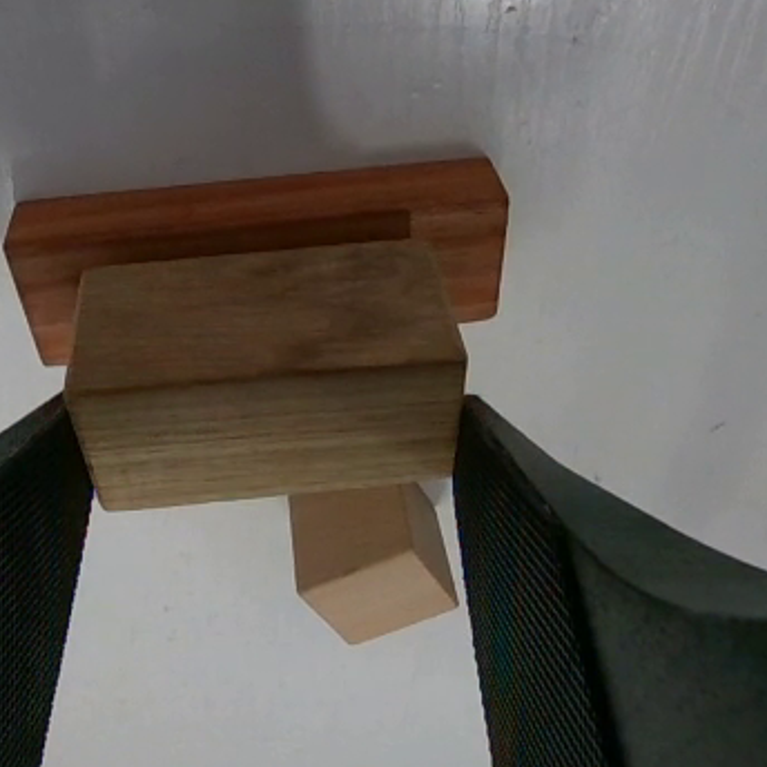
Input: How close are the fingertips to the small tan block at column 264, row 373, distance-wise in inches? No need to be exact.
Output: The gap from the gripper tips to the small tan block at column 264, row 373 is around 1 in.
